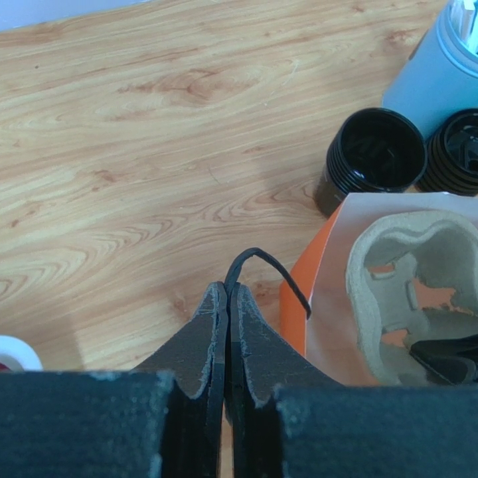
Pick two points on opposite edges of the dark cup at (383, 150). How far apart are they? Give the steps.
Physical size ≈ 9.9 cm
Edge pixels: (323, 170), (421, 138)
Apparent size = √((421 - 323)² + (170 - 138)²) = 103 px
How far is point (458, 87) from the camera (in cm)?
46.5
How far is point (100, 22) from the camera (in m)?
0.57
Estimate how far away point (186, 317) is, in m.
0.47
